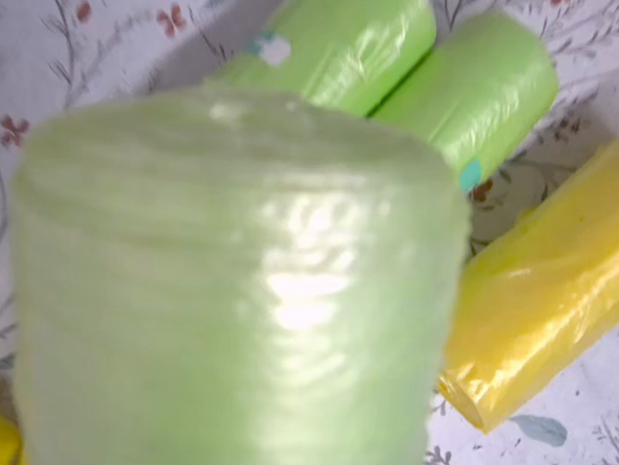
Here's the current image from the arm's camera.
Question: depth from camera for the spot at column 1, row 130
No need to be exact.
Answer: 21 centimeters

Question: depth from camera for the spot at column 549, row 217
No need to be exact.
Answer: 22 centimeters

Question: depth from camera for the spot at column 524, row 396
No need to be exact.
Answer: 21 centimeters

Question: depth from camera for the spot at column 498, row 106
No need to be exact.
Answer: 20 centimeters

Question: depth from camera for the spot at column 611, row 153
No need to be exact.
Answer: 23 centimeters

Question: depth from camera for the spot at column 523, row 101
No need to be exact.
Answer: 21 centimeters

